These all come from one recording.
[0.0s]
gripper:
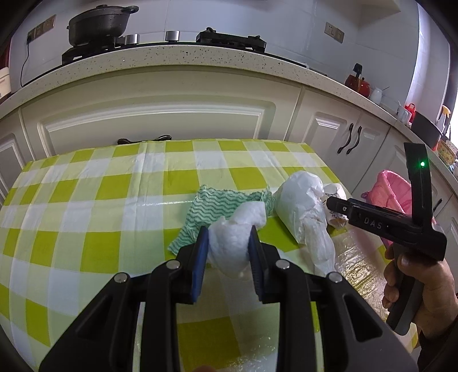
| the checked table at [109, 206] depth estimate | 0.213 m. |
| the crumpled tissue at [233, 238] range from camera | 0.109 m. |
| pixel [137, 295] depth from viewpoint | 0.060 m. |
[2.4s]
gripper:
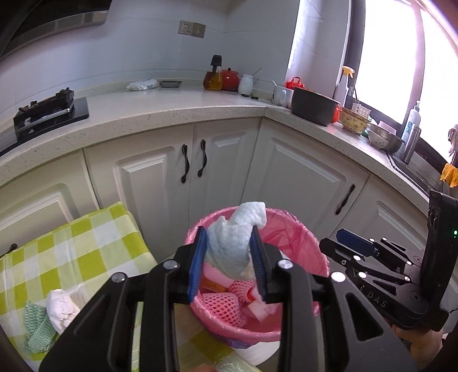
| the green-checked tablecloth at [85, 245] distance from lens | 0.256 m. |
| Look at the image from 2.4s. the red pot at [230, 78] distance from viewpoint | 0.797 m. |
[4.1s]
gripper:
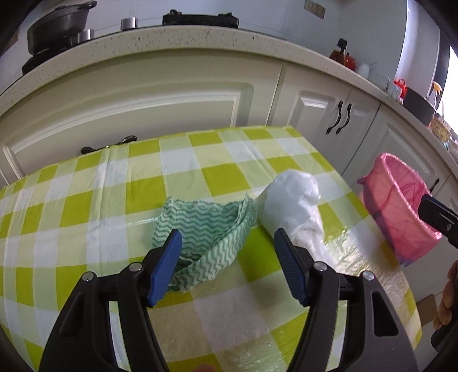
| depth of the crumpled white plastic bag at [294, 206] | 0.149 m. |
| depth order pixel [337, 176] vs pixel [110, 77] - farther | Pixel [337, 176]. |
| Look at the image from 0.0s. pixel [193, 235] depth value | 0.195 m. |
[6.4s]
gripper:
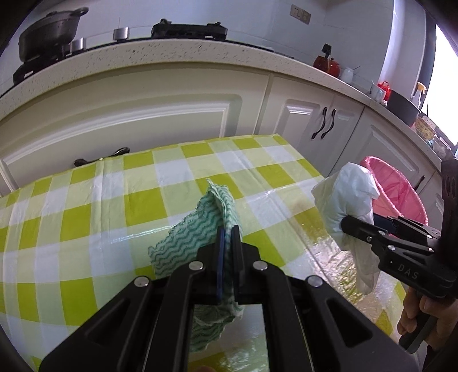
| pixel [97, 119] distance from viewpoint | 0.235 m. |
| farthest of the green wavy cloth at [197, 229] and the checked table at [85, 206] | The checked table. |
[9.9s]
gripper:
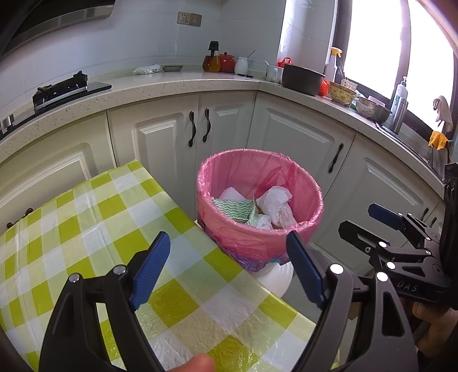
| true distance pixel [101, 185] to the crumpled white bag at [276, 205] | 0.405 m. |
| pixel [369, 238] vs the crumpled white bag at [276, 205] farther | The crumpled white bag at [276, 205]. |
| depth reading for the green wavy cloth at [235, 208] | 0.374 m. |
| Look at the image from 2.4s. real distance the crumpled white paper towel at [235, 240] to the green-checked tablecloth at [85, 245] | 0.336 m. |
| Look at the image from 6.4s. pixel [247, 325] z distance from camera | 0.140 m. |
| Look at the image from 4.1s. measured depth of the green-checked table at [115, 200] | 0.200 m. |
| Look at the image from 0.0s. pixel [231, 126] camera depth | 0.397 m. |
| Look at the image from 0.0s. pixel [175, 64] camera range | 0.245 m. |
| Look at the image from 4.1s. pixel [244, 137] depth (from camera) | 0.334 m. |
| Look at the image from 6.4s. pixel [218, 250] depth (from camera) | 0.087 m. |
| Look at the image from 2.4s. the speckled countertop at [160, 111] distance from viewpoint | 0.331 m. |
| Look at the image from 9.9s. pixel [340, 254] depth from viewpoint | 0.696 m. |
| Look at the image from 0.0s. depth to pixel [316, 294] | 0.061 m. |
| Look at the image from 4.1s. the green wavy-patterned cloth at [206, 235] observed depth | 0.175 m. |
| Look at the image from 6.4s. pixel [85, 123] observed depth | 0.225 m. |
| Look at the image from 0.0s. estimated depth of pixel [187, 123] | 0.364 m. |
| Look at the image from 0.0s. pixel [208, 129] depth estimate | 0.389 m. |
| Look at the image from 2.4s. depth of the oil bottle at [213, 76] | 0.706 m. |
